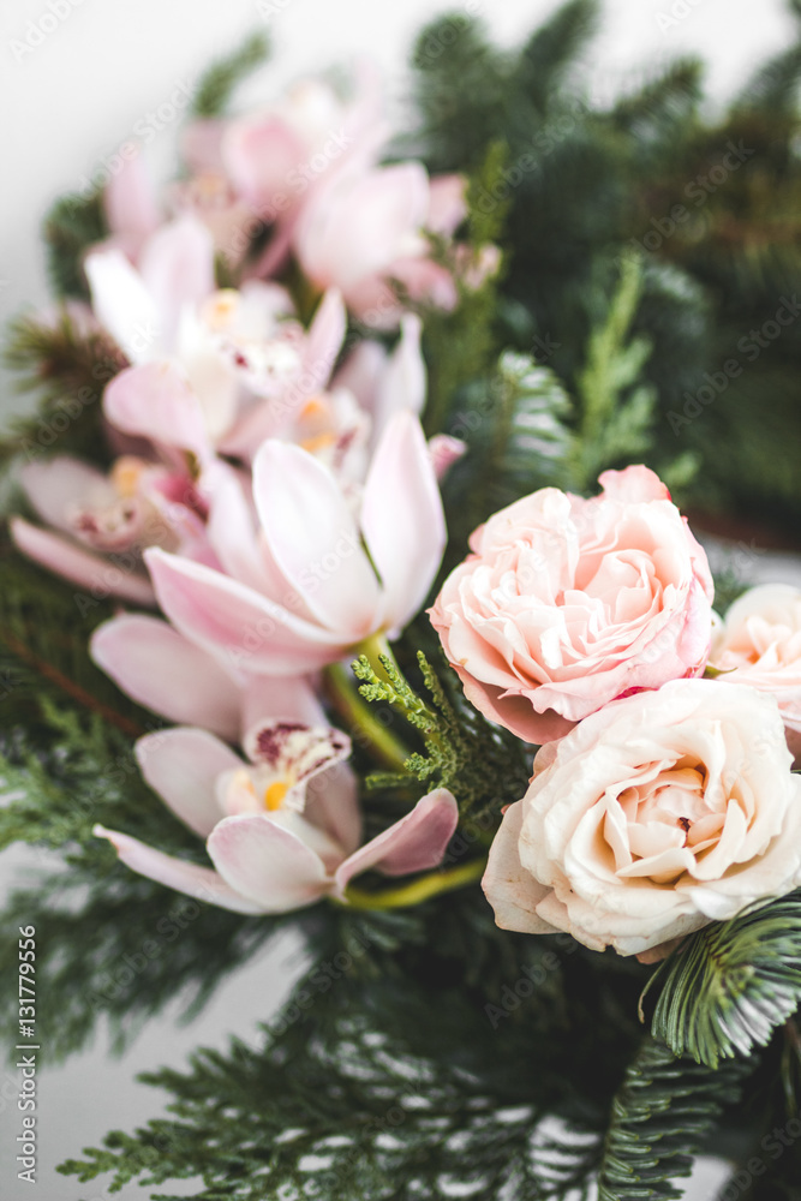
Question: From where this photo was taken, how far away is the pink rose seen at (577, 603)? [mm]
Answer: around 264 mm

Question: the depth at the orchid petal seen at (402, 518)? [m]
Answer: around 0.313 m

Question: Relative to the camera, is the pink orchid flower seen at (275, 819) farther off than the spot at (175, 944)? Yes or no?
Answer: no

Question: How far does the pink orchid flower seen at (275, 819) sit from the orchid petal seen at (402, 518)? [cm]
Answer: around 8.0 cm

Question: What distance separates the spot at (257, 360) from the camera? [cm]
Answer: around 35.8 cm

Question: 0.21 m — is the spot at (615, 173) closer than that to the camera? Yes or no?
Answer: no

